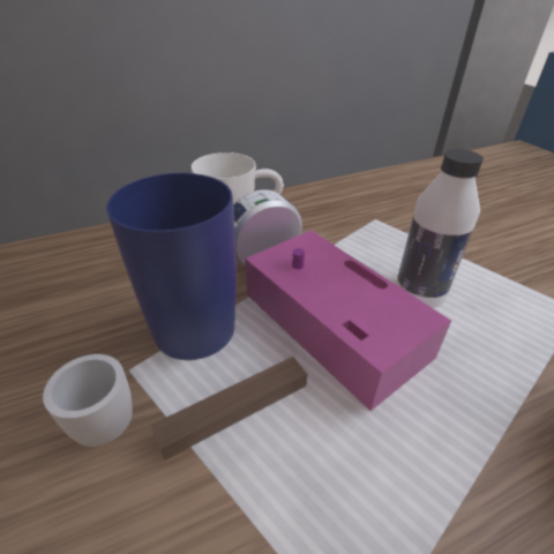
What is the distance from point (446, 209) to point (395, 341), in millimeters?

about 123 millimeters

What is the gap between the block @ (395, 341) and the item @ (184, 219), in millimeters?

about 25 millimeters

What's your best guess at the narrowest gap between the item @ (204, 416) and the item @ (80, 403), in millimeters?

about 21 millimeters

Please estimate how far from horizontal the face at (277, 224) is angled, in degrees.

about 90 deg

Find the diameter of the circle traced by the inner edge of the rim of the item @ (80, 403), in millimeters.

about 42 millimeters

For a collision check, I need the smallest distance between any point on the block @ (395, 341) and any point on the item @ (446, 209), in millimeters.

about 38 millimeters

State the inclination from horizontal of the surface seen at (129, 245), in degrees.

about 89 deg

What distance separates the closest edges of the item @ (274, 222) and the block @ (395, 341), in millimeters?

about 13 millimeters

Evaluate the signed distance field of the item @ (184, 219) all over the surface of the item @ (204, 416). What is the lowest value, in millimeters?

about 47 millimeters

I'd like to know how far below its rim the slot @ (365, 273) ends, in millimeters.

about 8 millimeters

